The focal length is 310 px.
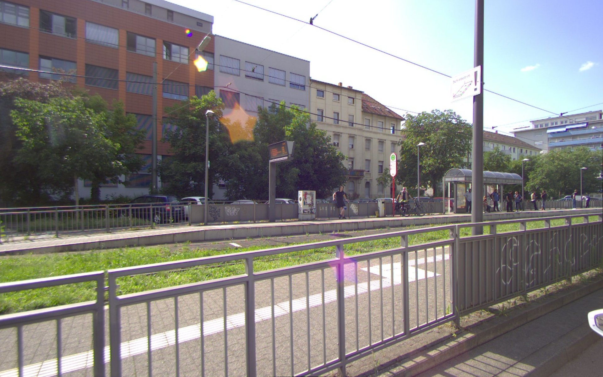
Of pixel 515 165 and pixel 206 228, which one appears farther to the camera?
pixel 515 165

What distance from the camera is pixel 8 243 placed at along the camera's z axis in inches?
344

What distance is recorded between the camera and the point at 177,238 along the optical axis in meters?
10.1

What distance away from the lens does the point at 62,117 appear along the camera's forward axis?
50.6 ft

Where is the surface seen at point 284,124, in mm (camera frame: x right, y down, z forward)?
(-1721, -5736, 27813)

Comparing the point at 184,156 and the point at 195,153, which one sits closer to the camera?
the point at 184,156

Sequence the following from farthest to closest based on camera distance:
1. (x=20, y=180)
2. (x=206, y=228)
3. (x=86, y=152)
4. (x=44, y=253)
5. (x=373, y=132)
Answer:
1. (x=373, y=132)
2. (x=20, y=180)
3. (x=86, y=152)
4. (x=206, y=228)
5. (x=44, y=253)

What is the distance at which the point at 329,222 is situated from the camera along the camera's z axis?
13.5 metres

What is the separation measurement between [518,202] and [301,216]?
2001 centimetres

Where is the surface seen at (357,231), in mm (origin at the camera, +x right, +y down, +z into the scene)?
(2149, 1561, 12416)

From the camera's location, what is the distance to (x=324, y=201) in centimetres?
1634

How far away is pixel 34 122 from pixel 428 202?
76.2 feet

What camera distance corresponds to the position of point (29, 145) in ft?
50.1

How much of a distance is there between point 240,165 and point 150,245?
17.0 m

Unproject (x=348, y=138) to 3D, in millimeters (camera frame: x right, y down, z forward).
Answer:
(7284, -8245, 50785)

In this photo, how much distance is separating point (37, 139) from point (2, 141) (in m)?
5.53

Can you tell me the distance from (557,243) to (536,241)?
2.07 ft

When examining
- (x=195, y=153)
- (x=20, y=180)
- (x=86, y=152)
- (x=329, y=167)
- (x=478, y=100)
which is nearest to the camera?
(x=478, y=100)

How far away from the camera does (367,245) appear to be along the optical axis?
8813 mm

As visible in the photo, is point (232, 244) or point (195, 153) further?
point (195, 153)

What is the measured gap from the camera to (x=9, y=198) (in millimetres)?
19796

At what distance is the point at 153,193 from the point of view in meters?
23.9

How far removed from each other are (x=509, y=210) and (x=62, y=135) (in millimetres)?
28337
